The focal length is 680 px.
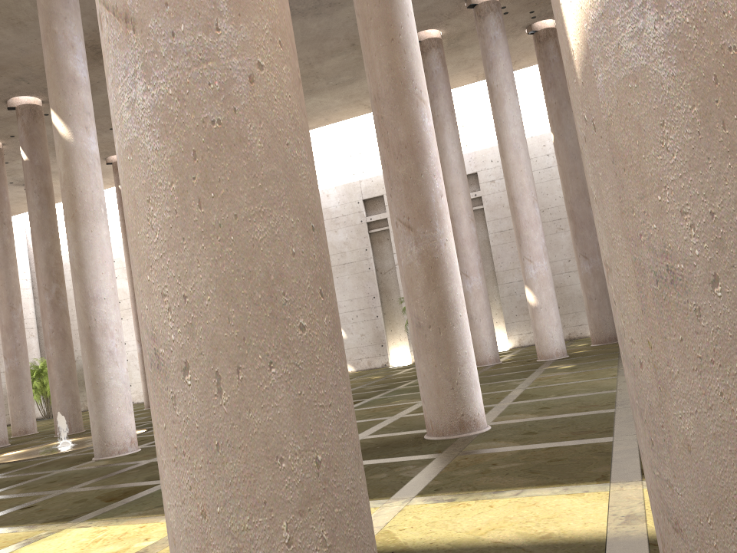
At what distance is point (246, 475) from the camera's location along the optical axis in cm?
235

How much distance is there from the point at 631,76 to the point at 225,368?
1.93m

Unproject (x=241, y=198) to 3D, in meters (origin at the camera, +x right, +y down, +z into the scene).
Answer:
(-0.46, -0.28, 2.46)

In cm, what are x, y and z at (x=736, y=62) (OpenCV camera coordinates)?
(141, -82, 262)

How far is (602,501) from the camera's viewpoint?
4.92 m

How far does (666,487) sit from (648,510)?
2.04 meters

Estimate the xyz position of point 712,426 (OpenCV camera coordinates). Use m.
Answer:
(1.29, 0.56, 2.57)

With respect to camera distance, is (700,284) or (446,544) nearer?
(700,284)

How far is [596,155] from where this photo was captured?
9.51ft

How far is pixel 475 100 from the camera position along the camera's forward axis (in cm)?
2816

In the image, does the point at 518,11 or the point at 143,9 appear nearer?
the point at 143,9

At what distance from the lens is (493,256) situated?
27.7 metres

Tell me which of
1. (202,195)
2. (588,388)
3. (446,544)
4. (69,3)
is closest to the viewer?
(202,195)

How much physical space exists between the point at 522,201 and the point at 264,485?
57.2ft

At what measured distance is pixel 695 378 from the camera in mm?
2601

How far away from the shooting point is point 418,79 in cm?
915

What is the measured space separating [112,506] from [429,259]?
4.82 m

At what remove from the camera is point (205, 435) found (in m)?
2.38

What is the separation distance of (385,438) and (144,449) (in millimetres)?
5804

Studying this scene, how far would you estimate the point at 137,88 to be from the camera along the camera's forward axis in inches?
99.2

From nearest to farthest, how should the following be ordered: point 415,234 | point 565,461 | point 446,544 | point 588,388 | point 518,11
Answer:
point 446,544 → point 565,461 → point 415,234 → point 588,388 → point 518,11

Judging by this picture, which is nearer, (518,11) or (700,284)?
(700,284)

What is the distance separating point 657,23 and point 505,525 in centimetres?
342
